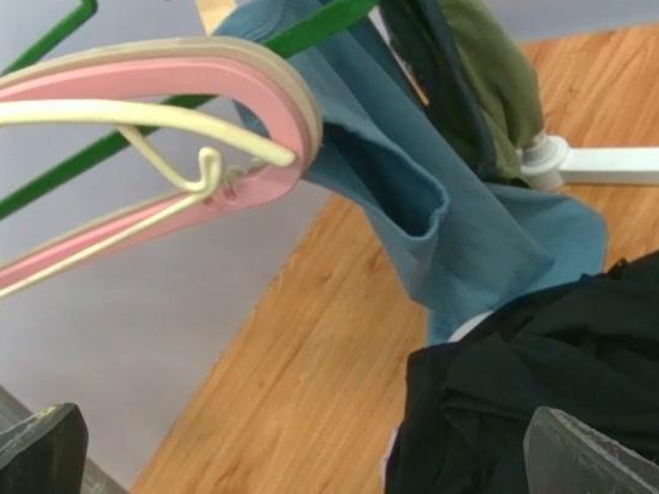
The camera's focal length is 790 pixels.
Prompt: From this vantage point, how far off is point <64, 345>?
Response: 31.9 in

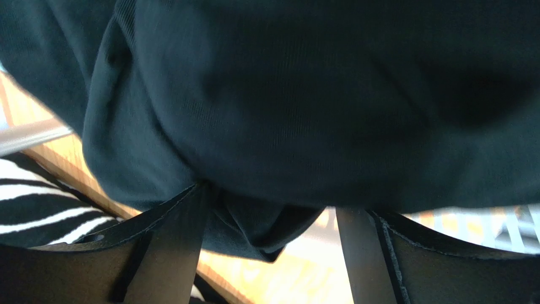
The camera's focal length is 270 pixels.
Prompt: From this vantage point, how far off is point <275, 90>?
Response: 3.8 in

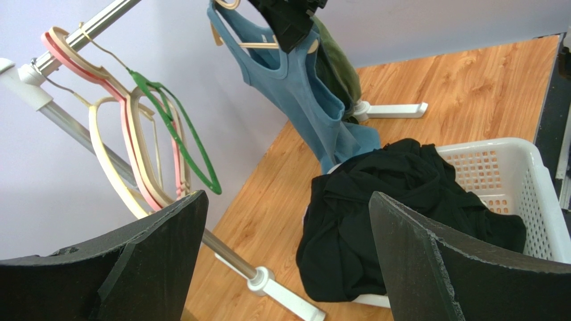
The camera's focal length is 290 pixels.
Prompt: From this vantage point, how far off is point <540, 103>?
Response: 22.0 in

